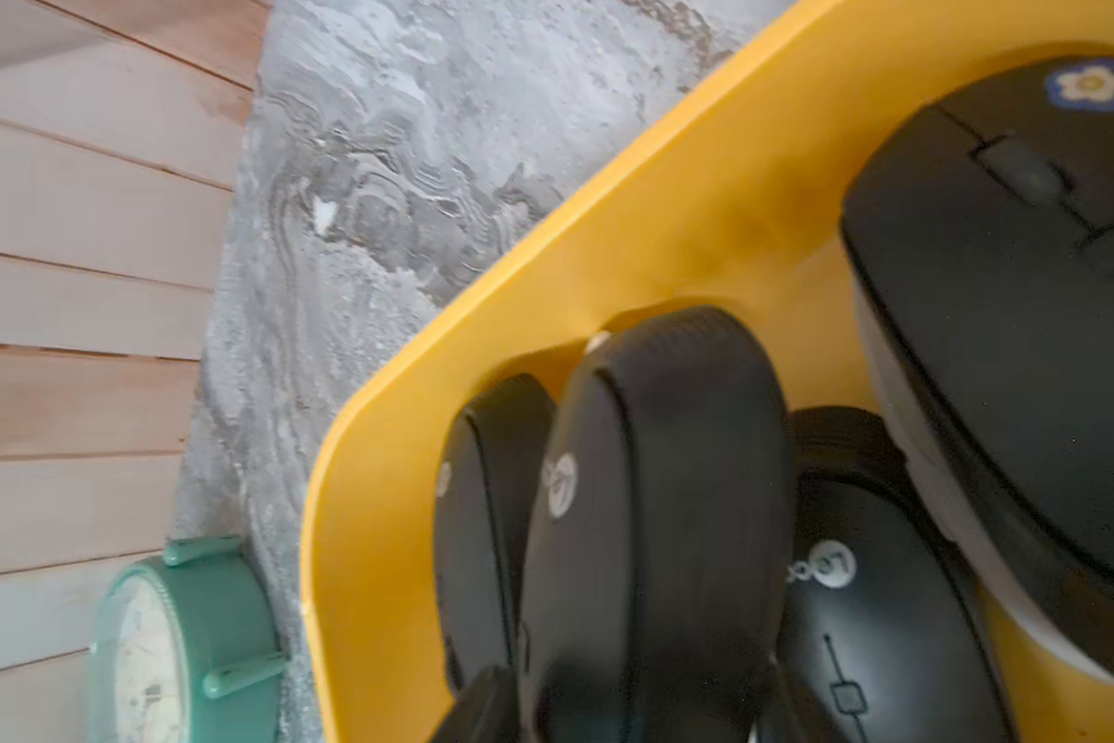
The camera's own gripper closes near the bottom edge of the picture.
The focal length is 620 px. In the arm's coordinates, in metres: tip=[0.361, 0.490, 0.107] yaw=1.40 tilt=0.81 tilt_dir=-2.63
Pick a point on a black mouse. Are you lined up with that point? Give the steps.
Black mouse: at (655, 521)
Where the gripper would land if lowered straight down: (645, 698)
Gap right in the picture ≈ 0.010 m
Gap up in the picture ≈ 0.027 m
Picture right, in the arm's axes = (cos(yaw), sin(yaw)) = (cos(1.40), sin(1.40)) = (0.170, 0.985)
Picture up, in the arm's axes = (-sin(yaw), cos(yaw)) = (-0.985, 0.170)
Move = gap right * picture right + gap up * picture up = 0.010 * (0.170, 0.985) + 0.027 * (-0.985, 0.170) = (-0.025, 0.014) m
Target = tip + move = (0.361, 0.490) + (-0.025, 0.014) = (0.336, 0.504) m
Length of the move = sqrt((-0.025)^2 + 0.014^2) = 0.029 m
Lined up (within 0.02 m)? 0.029 >= 0.02, so no
